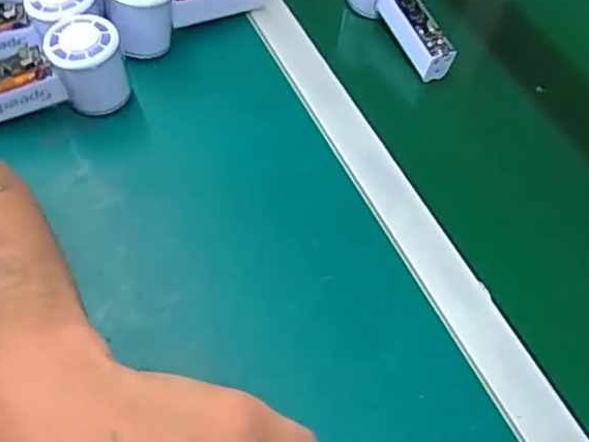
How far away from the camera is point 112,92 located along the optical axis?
0.485 metres

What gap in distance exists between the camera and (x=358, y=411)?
38.8 centimetres

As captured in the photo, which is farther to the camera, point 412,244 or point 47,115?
point 47,115

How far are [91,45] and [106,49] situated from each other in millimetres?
14

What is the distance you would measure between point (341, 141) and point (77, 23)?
237 millimetres

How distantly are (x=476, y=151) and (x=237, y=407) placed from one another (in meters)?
0.522

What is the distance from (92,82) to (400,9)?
0.985ft

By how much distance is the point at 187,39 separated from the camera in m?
0.562

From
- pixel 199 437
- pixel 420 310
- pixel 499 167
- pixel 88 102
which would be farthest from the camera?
pixel 499 167

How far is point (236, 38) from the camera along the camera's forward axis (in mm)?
569

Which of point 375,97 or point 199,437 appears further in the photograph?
point 375,97

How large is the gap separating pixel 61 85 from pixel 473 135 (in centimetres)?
43.7

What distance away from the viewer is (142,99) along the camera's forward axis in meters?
0.516

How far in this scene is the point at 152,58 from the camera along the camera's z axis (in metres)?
0.544

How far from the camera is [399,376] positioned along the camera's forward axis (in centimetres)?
39.2

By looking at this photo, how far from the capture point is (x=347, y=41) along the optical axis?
0.668m

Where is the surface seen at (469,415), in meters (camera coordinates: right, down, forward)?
(0.114, 0.128, 0.378)

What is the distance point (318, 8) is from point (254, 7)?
0.192m

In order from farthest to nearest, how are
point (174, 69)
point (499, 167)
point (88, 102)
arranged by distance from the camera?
point (499, 167) > point (174, 69) > point (88, 102)

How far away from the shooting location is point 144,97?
0.518 meters

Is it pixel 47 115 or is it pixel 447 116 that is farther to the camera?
pixel 447 116

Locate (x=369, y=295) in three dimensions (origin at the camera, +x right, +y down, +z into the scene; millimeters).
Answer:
(53, 54, 417)

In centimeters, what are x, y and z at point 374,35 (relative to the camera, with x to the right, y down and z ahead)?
(8.4, -19.4, 64.0)
